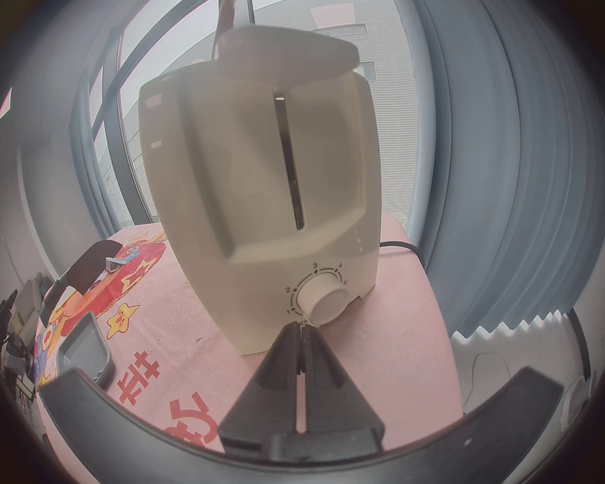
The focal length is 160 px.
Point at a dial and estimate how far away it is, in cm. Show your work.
Position in the image: (322, 298)
Opposite edges: (302, 314), (341, 281)
Apparent size = sqrt((341 - 302)^2 + (314 - 281)^2) = 51 px
Physical size: about 2.8 cm
Distance from the camera = focal length * physical size / apparent size = 160 * 2.8 / 51 = 8.8 cm
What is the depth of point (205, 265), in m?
0.065
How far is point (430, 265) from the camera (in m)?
0.450
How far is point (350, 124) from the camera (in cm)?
7.1
